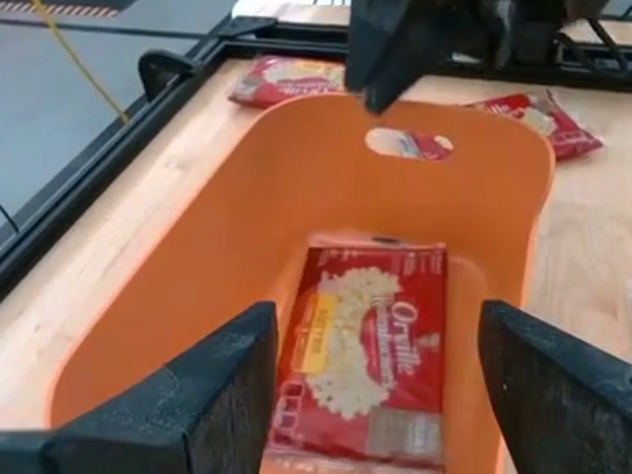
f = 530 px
<question>I want to know how far the surface at column 226, row 327 is from the surface at column 22, row 151. Round it.</question>
<answer>The straight-line distance between the surface at column 226, row 327 and the surface at column 22, row 151 is 233 cm.</answer>
<question>What's the spatial distance between the surface at column 337, row 89 and the surface at column 338, row 219? Round it.</question>
<answer>A straight line from the surface at column 337, row 89 to the surface at column 338, row 219 would be 21 cm long.</answer>
<question>The surface at column 226, row 327 is how far from the camera? Round it.</question>
<answer>Looking through the camera, the surface at column 226, row 327 is about 9 cm away.</answer>
